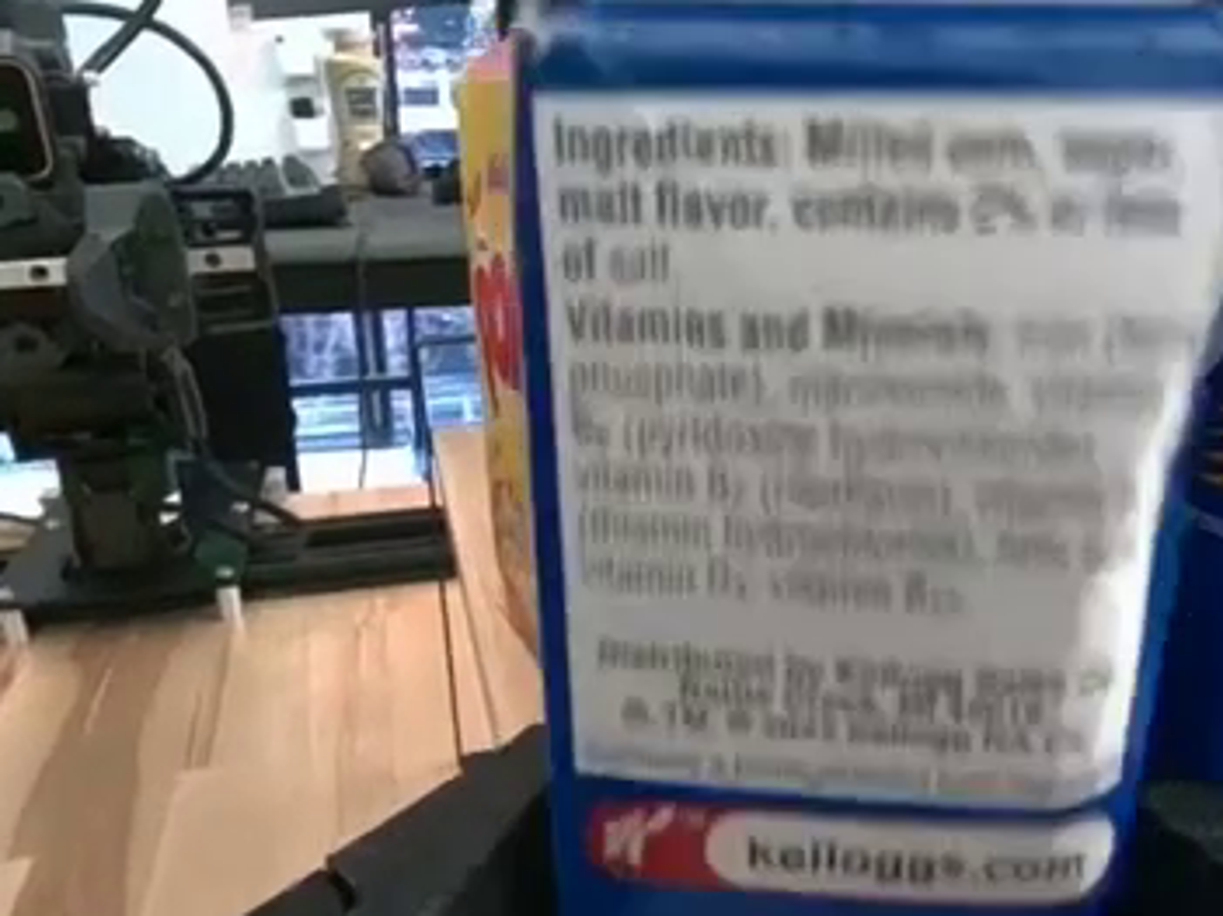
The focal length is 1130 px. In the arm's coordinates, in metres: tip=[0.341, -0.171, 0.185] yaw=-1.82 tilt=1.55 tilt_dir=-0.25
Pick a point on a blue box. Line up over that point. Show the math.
Blue box: at (883, 541)
Spot straight below the gripper: below the picture
Gap right in the picture ≈ -0.001 m
Gap up in the picture ≈ -0.029 m (as if seen from straight overhead; perspective puts the point's pixel above the landing spot)
Picture right, in the arm's axes = (cos(yaw), sin(yaw)) = (cos(-1.82), sin(-1.82)) = (-0.247, -0.969)
Picture up, in the arm's axes = (-sin(yaw), cos(yaw)) = (0.969, -0.247)
Move = gap right × picture right + gap up × picture up = -0.001 × (-0.247, -0.969) + (-0.029) × (0.969, -0.247) = (-0.028, 0.008) m
Target = tip + move = (0.341, -0.171) + (-0.028, 0.008) = (0.313, -0.163) m
Length of the move = √((-0.028)² + 0.008²) = 0.029 m
Lined up before the move (within 0.02 m)? 0.029 ≥ 0.02, so no
